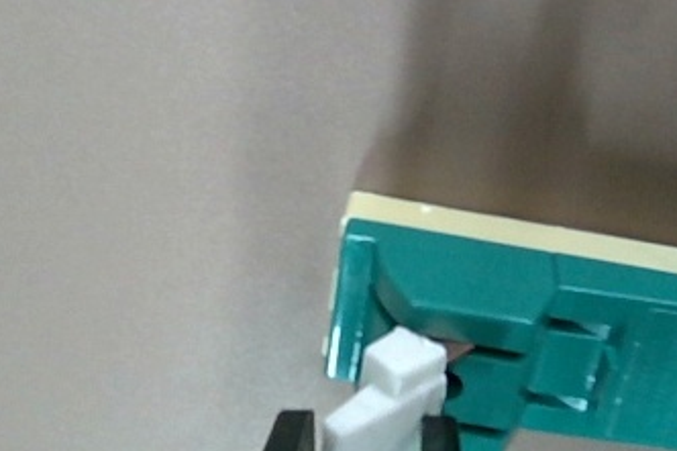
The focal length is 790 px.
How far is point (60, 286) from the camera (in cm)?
22.8
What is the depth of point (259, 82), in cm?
19.9
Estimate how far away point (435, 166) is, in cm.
20.4
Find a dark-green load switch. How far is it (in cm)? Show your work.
Position in the image: (598, 335)
Endpoints: (563, 432), (598, 235)
Apparent span = √((598 - 563)² + (432 - 235)²) = 200 px
Actual span ≈ 5.0 cm
Depth = focal length × actual span / apparent span = 790 × 5.0 / 200 = 19.8 cm
